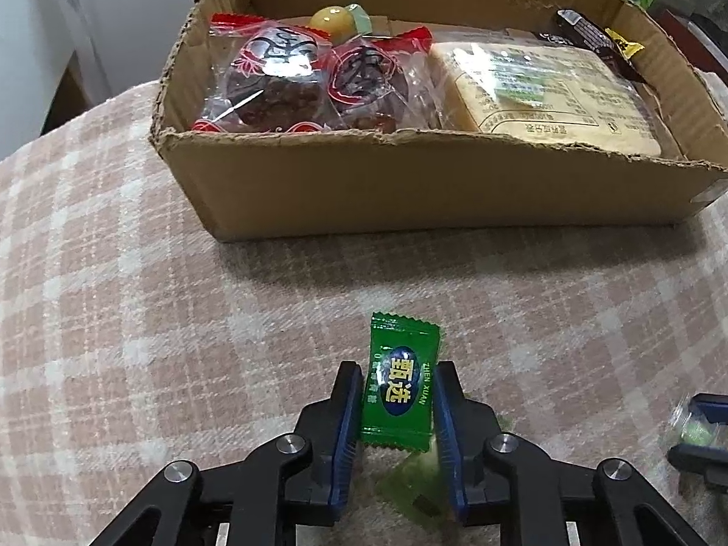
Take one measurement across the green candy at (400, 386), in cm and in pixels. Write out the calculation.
Physical size ≈ 4.5 cm
Endpoints: (394, 448), (407, 317)
Size in the image = √((407 − 394)² + (448 − 317)²) = 132 px
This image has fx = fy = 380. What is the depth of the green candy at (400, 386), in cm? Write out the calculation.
Distance = focal length × physical size ÷ size in the image = 380 × 4.5 ÷ 132 = 13.0 cm
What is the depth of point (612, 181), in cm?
11.4
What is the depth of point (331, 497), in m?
0.068
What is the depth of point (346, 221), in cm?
12.8
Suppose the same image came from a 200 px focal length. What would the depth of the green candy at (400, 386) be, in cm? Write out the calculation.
Distance = focal length × physical size ÷ size in the image = 200 × 4.5 ÷ 132 = 6.8 cm
